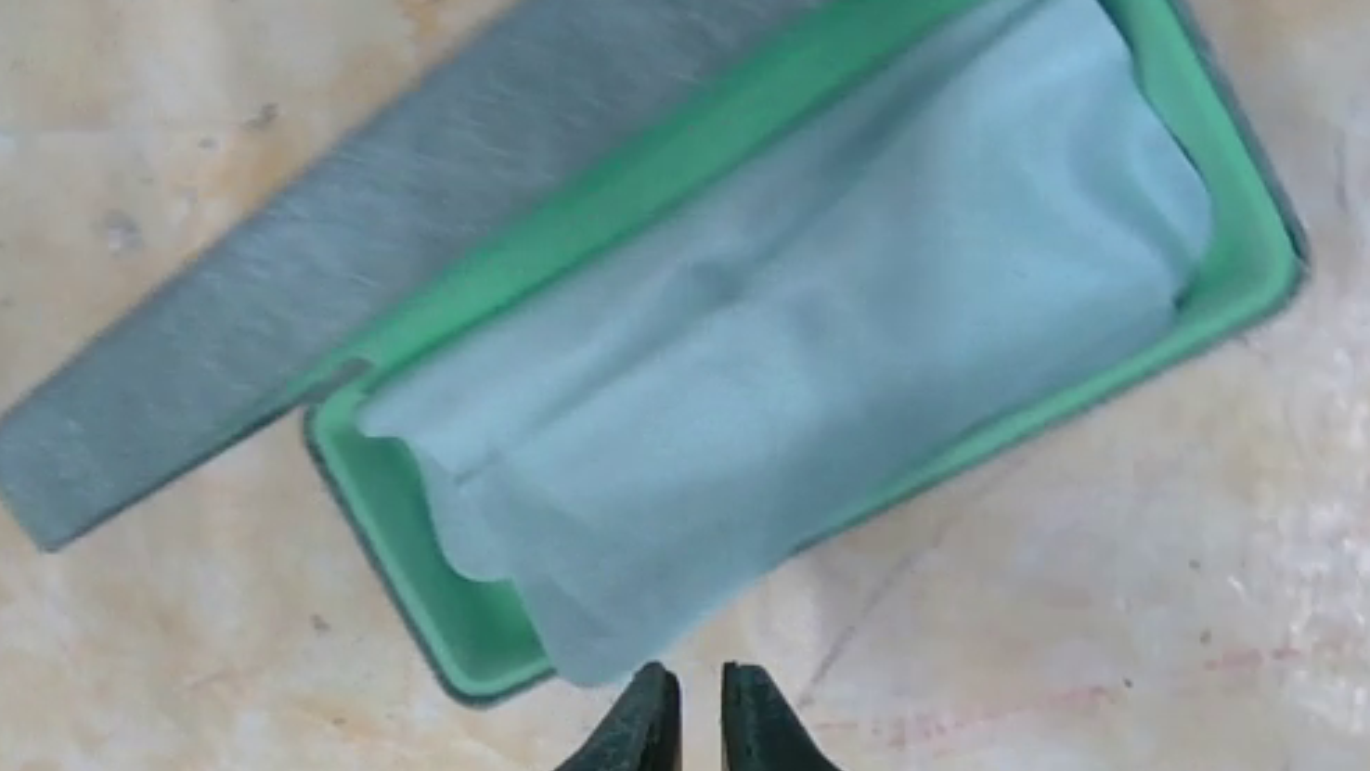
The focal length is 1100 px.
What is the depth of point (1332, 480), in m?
0.171
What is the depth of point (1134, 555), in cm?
18.1
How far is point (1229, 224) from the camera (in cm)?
16.2
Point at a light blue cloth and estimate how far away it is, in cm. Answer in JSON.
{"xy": [984, 226], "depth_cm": 17.6}
